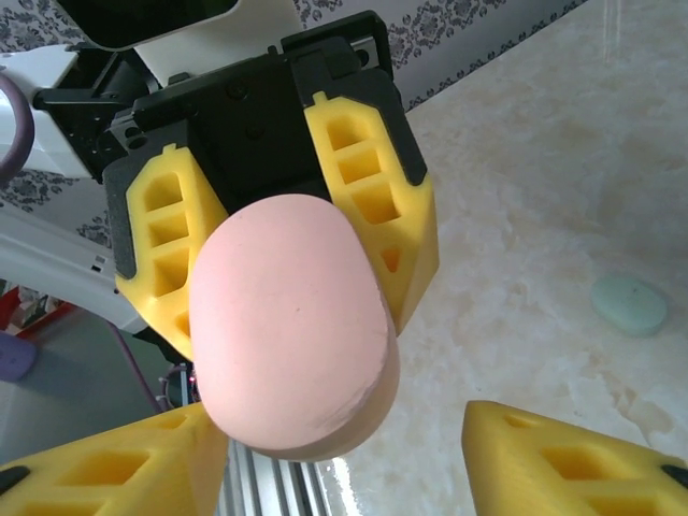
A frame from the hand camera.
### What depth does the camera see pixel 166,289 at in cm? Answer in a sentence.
From where the picture was taken, pixel 166,289 is about 10.6 centimetres away.

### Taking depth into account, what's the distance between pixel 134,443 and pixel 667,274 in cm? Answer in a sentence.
Taking depth into account, pixel 134,443 and pixel 667,274 are 45.2 centimetres apart.

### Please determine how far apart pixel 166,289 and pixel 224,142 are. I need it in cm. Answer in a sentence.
From pixel 166,289 to pixel 224,142 it is 5.9 centimetres.

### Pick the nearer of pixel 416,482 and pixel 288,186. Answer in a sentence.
Looking at pixel 416,482 and pixel 288,186, the camera sits closer to pixel 288,186.

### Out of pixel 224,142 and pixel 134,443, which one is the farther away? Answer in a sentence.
When pixel 224,142 and pixel 134,443 are compared by camera distance, the farther is pixel 224,142.

